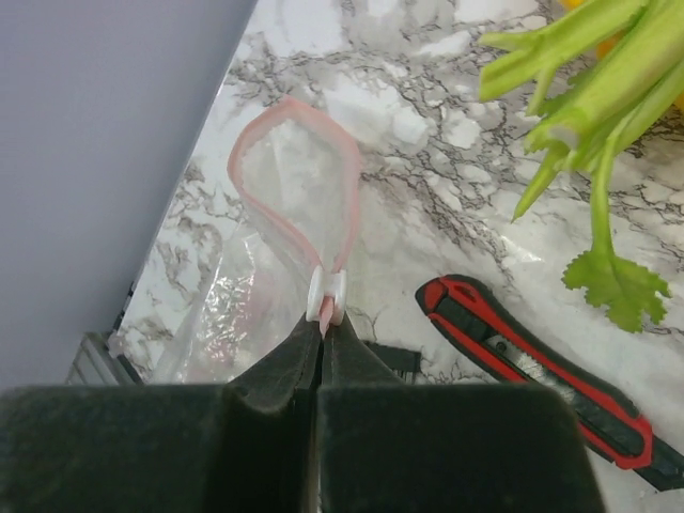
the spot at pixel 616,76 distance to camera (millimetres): 156
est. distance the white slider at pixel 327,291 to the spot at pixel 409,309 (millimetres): 171
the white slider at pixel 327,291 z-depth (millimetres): 132
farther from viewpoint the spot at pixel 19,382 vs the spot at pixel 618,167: spot at pixel 19,382
